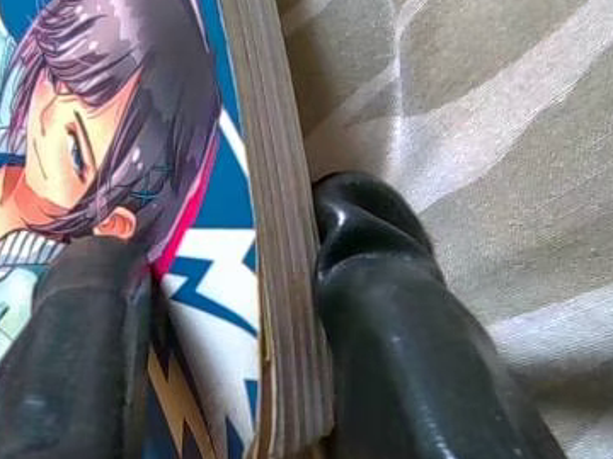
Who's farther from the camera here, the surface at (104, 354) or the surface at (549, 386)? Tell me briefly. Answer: The surface at (549, 386), I'd say.
